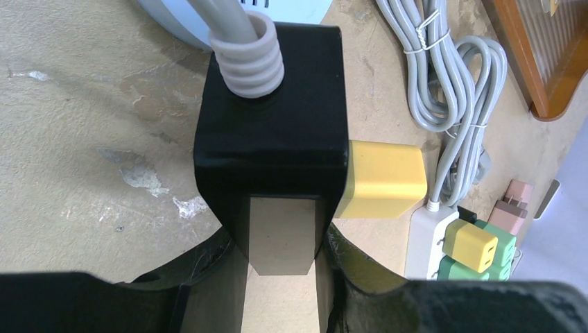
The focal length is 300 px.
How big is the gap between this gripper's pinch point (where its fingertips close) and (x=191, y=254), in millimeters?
63

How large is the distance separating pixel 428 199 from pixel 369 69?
0.191m

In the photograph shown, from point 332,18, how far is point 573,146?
798 millimetres

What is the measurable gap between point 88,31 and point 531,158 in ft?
2.158

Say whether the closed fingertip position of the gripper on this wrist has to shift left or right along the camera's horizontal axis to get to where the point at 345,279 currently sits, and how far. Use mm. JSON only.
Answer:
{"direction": "right", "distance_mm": 19}

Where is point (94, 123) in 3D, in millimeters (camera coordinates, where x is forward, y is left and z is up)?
(139, 96, 22)

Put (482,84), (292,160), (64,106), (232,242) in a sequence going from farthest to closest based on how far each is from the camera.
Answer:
(482,84) → (64,106) → (232,242) → (292,160)

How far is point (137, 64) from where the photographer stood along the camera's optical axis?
0.464 ft

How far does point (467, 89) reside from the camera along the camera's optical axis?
243mm

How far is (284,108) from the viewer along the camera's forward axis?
0.067 meters

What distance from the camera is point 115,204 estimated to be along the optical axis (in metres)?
0.156

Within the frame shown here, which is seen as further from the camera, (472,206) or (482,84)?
(472,206)

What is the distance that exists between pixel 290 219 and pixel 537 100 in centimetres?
46.8

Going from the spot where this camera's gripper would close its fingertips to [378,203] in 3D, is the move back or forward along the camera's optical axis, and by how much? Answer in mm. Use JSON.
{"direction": "back", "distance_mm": 19}

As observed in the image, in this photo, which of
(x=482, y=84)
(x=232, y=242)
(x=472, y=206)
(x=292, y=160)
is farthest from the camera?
(x=472, y=206)

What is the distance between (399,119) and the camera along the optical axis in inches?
10.76

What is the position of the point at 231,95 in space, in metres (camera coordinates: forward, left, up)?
(0.068, 0.015, 0.017)

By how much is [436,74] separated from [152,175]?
22.4cm

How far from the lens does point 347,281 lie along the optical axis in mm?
66

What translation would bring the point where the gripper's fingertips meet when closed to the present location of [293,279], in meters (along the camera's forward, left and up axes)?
(0.109, -0.003, -0.071)

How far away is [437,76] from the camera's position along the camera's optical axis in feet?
0.807

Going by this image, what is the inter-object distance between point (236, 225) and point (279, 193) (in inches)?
1.00

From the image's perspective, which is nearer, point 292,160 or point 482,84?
point 292,160

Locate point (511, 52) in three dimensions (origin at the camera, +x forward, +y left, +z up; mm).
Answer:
(343, -248, 136)

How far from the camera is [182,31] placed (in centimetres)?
12.6

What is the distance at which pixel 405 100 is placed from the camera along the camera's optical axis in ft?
0.888

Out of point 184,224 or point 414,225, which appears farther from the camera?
point 414,225
